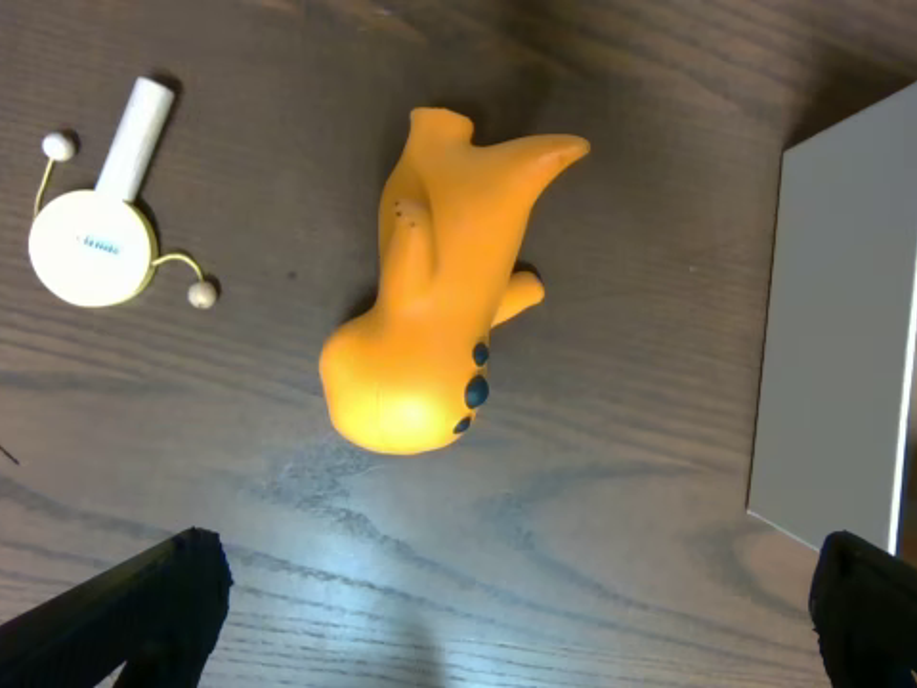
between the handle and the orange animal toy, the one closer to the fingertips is the orange animal toy.
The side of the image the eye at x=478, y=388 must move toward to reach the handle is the left.
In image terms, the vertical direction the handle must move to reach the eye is down.
